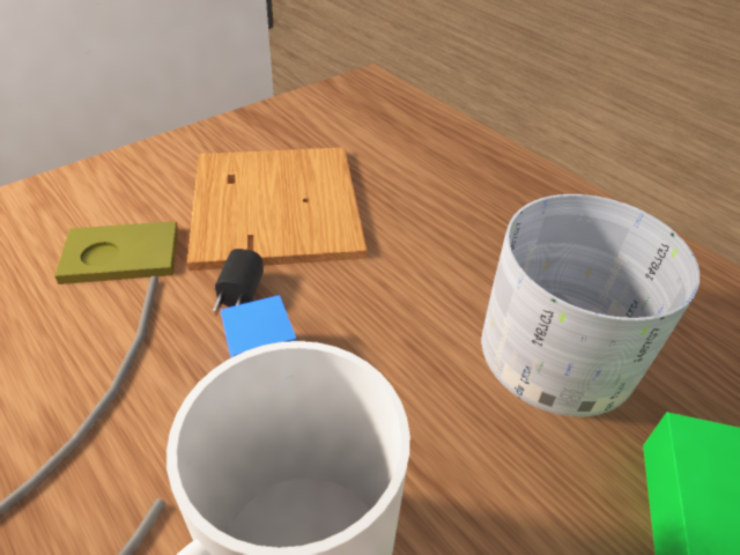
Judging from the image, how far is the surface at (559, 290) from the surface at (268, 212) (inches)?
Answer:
8.5 in
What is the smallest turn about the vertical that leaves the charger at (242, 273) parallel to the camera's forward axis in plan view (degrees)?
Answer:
5 deg
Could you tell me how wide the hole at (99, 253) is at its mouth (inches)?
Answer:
1.0 in
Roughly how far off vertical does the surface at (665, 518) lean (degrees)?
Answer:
0 deg
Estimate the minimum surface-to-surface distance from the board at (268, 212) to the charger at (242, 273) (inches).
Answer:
0.2 in
